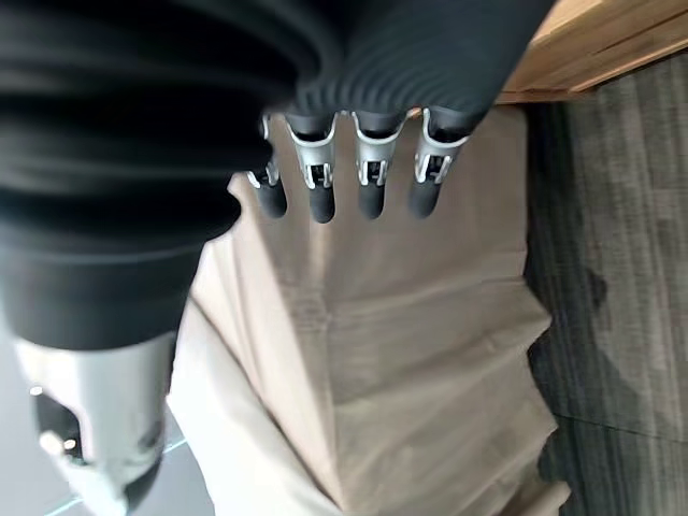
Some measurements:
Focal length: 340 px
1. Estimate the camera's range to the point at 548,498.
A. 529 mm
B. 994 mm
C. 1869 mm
A. 529 mm
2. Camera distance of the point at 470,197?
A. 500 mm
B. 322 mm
A. 500 mm
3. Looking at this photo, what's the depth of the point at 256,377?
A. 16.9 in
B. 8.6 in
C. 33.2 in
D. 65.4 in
A. 16.9 in
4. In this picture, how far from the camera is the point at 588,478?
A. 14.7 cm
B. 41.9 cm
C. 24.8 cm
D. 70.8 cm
D. 70.8 cm
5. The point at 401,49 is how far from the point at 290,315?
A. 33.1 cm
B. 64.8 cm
A. 33.1 cm
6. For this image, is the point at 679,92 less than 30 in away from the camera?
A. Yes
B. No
A. Yes
